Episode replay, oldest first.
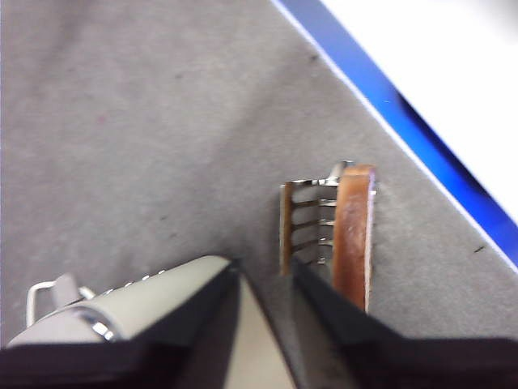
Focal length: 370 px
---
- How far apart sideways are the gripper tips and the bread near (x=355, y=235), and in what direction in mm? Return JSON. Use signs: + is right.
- {"right_mm": 47}
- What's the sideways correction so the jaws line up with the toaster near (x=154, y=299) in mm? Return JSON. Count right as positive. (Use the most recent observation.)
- {"right_mm": -84}
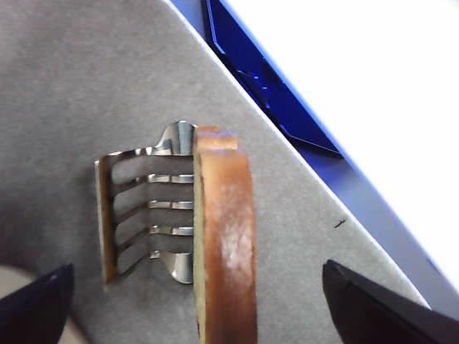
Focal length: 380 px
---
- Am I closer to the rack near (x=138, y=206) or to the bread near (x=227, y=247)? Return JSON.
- {"estimate": "bread"}
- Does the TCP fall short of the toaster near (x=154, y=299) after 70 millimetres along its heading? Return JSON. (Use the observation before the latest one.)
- {"estimate": true}
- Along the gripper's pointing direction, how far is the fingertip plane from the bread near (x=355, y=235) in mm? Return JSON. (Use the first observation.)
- {"estimate_mm": 71}
